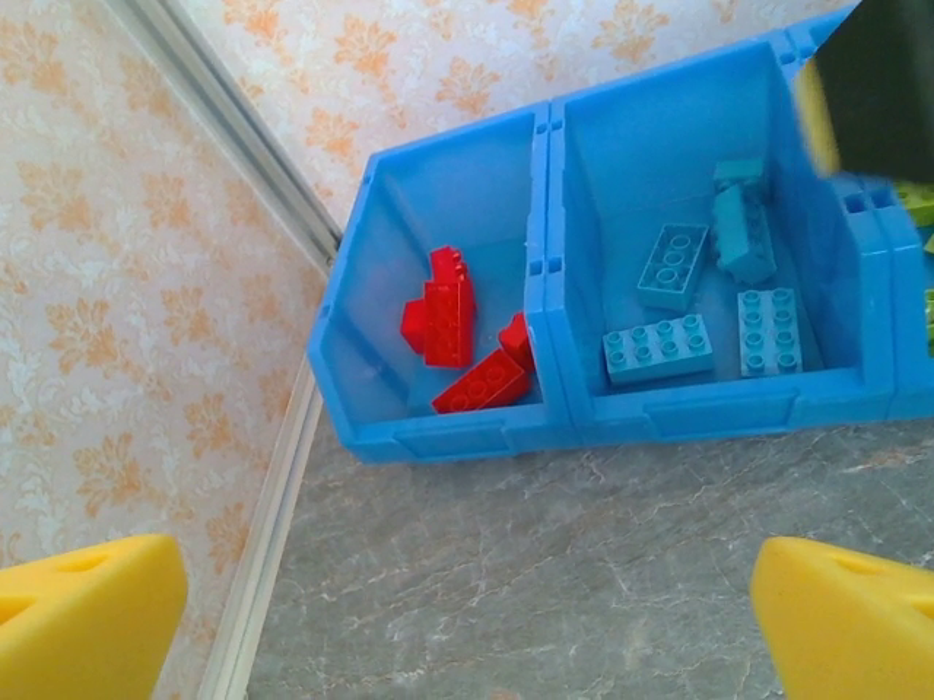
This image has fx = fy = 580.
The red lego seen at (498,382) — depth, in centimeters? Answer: Roughly 39 cm
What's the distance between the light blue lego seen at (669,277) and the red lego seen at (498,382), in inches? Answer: Roughly 6 in
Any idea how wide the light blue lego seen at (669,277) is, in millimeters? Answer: Roughly 37 mm
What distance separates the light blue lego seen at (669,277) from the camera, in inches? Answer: Roughly 16 in
